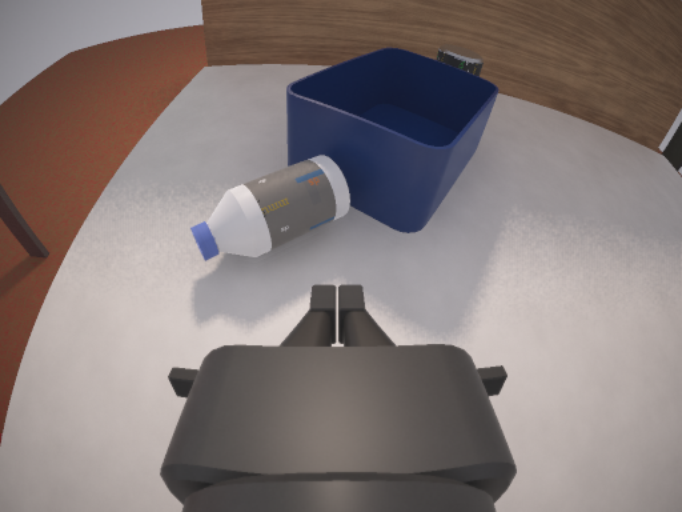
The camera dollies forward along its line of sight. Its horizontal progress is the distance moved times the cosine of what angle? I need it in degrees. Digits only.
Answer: 52
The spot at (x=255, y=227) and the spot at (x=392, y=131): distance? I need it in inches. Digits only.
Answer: 5.2
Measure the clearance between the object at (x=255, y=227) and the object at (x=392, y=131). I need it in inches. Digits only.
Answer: 0.3
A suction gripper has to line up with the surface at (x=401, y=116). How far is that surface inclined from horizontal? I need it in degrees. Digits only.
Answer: 1
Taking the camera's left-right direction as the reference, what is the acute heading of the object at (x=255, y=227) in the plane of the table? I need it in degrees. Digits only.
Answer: 36
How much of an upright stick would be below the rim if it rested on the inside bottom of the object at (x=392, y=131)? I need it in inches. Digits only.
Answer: 3.8
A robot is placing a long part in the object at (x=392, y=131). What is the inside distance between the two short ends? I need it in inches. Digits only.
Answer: 9.3
